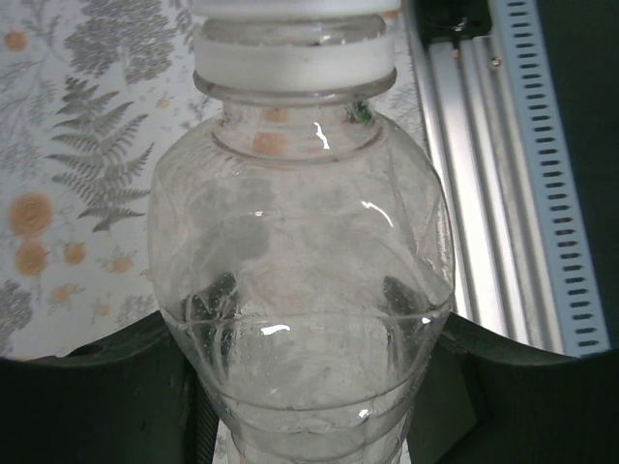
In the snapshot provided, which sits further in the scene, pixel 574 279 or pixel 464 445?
pixel 574 279

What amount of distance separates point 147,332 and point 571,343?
373mm

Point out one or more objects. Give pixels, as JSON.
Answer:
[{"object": "clear bottle", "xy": [300, 290]}]

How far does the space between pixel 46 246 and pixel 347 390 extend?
35.8cm

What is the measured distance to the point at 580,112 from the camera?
1.184 ft

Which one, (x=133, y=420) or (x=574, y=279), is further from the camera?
(x=574, y=279)

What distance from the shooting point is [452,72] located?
36.6 centimetres

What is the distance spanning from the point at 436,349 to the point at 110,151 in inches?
14.03

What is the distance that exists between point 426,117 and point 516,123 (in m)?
0.087

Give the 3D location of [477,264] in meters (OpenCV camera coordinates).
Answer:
(0.155, 0.029, 0.341)

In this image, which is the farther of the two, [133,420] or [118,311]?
[118,311]

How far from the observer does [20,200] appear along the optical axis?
0.345 meters

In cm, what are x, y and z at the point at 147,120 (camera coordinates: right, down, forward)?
(-15.0, -10.7, 35.7)

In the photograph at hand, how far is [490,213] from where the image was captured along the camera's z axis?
348mm

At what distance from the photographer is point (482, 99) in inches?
14.27

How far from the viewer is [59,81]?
36.2 centimetres

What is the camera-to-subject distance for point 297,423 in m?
0.075

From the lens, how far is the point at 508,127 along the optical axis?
14.12 inches
